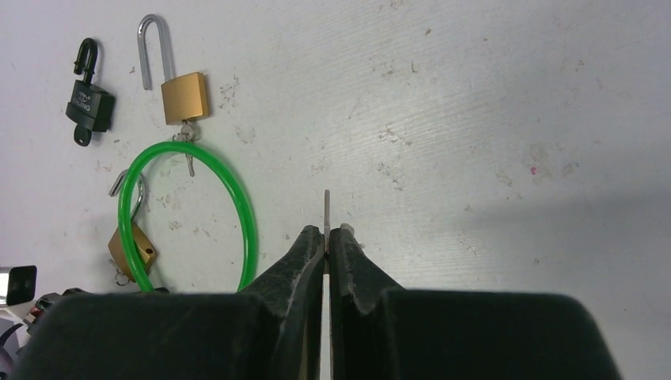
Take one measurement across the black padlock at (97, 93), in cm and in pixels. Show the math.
Actual size ≈ 5.2 cm
Endpoints: (73, 89), (113, 97)
Size in pixels = √((113 − 73)² + (97 − 89)²) = 41 px
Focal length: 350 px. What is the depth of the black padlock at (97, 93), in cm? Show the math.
Depth = focal length × actual size / size in pixels = 350 × 5.2 / 41 = 44.4 cm
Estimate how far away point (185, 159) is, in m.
0.389
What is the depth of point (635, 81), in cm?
21.5
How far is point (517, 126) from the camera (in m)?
0.246
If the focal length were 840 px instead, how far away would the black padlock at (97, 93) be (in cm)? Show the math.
Depth = focal length × actual size / size in pixels = 840 × 5.2 / 41 = 106.5 cm
